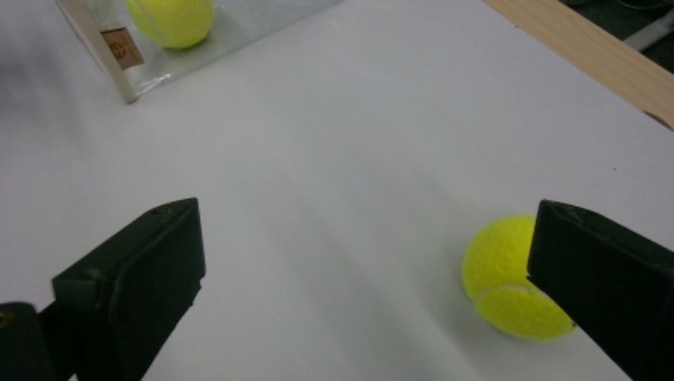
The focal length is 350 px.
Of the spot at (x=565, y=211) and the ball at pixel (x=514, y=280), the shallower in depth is the spot at (x=565, y=211).
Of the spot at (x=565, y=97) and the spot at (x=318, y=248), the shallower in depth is the spot at (x=318, y=248).
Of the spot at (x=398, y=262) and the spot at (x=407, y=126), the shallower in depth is the spot at (x=398, y=262).
